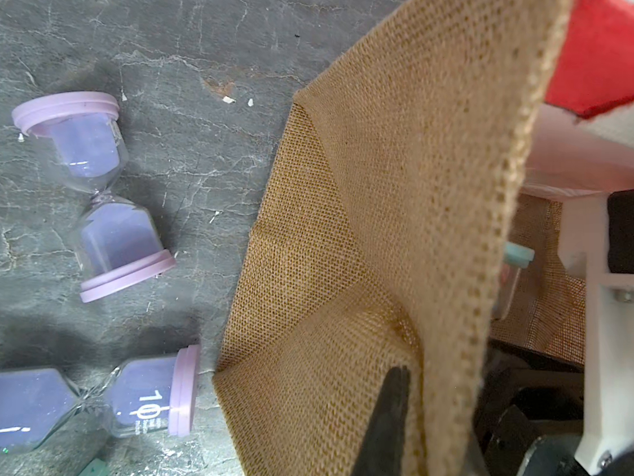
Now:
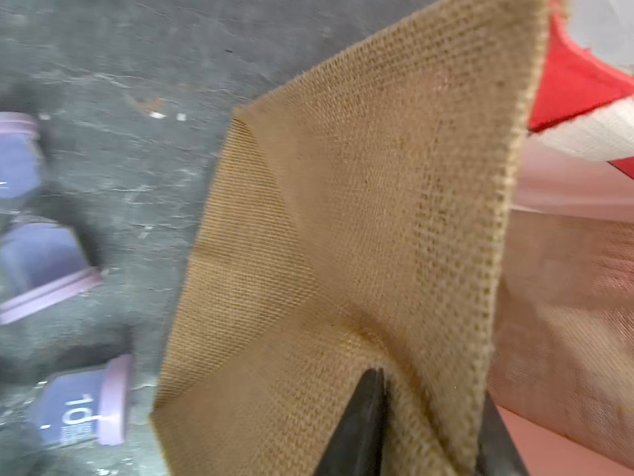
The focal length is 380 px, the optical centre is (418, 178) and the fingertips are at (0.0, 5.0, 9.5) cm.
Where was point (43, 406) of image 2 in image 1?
[118, 392]
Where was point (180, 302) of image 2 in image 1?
[241, 276]
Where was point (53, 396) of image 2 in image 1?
[127, 382]
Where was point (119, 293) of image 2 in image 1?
[188, 277]
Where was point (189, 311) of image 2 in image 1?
[248, 285]
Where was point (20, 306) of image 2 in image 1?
[100, 286]
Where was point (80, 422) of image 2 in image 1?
[152, 417]
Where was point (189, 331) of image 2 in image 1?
[248, 303]
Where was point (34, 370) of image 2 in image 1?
[109, 348]
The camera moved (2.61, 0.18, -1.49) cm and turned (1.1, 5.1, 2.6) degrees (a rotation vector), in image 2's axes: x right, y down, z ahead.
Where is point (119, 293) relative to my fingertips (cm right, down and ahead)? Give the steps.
Same point in image 1: (188, 277)
Lens distortion: small
Corrected for the turn = (188, 277) rotated by (-1.1, -5.1, -2.6) degrees = (143, 303)
Shift in x = 143 - 119 = 24 px
Pixels from centre = 143 - 418 = -275 px
Depth = (focal length * move right - pixels from centre * move ahead) / shift = (380 * 2.61 - (-275) * (-1.49)) / 24 = (991.8 - 409.75) / 24 = 582.05 / 24 = 24.3 cm
Right of the camera: about -19.3 cm
Down from the camera: about 6.9 cm
From the fingertips = (right, down, depth) - fingertips = (-19.3, 6.9, 24.3) - (0.0, 5.0, 9.5) = (-19.3, 1.9, 14.8) cm
Between the fingers? no
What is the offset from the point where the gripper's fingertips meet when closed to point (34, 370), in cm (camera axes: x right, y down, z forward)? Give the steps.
Same point in image 1: (109, 348)
Lens distortion: small
Corrected for the turn = (109, 348) rotated by (-1.1, -5.1, -2.6) degrees = (54, 387)
Shift in x = 54 - 34 = 20 px
Pixels from centre = 54 - 418 = -364 px
Depth = (focal length * move right - pixels from centre * move ahead) / shift = (380 * 2.61 - (-364) * (-1.49)) / 20 = (991.8 - 542.36) / 20 = 449.44 / 20 = 22.5 cm
Right of the camera: about -22.9 cm
Down from the camera: about 10.7 cm
From the fingertips = (right, down, depth) - fingertips = (-22.9, 10.7, 22.5) - (0.0, 5.0, 9.5) = (-22.9, 5.7, 13.0) cm
Between the fingers? no
